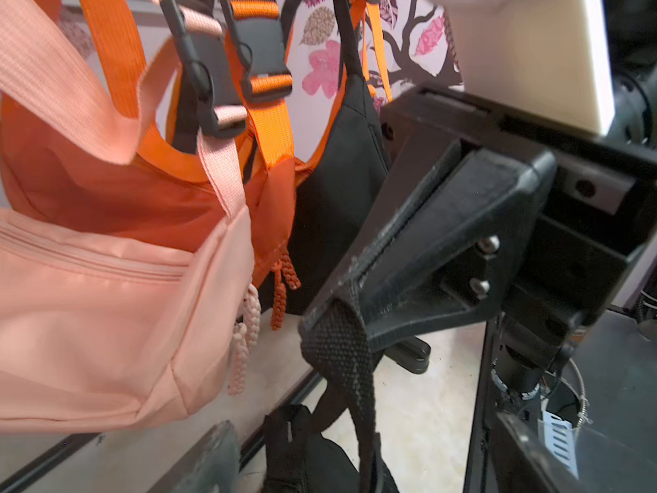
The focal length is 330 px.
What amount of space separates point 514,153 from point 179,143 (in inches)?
13.17

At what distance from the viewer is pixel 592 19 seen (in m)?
0.074

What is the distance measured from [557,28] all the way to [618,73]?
72 millimetres

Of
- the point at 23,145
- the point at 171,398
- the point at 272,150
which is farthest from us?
the point at 23,145

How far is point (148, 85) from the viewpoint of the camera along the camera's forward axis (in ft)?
0.623

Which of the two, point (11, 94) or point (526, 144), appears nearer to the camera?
point (526, 144)

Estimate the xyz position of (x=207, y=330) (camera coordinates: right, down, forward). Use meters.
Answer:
(-0.074, 0.049, 0.212)

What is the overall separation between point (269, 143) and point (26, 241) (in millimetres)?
212

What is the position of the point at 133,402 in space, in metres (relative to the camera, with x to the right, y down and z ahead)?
(-0.109, 0.083, 0.196)

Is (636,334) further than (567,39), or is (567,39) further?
(636,334)

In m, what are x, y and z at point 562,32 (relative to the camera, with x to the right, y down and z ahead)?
(0.059, -0.050, 0.079)

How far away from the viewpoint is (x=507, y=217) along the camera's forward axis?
9.4 cm

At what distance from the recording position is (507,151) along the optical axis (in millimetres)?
95

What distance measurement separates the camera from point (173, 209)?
33.5cm

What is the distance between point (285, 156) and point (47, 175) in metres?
0.217

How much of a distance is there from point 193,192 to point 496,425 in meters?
0.326

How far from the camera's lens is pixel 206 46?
0.596ft

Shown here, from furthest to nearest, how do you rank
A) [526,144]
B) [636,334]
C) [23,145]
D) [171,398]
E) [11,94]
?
[636,334]
[23,145]
[171,398]
[11,94]
[526,144]

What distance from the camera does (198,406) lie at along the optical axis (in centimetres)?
21.6

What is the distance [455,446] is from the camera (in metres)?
0.415

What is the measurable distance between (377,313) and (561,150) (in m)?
0.074

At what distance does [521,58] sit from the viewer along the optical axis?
0.092m

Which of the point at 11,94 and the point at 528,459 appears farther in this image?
the point at 11,94
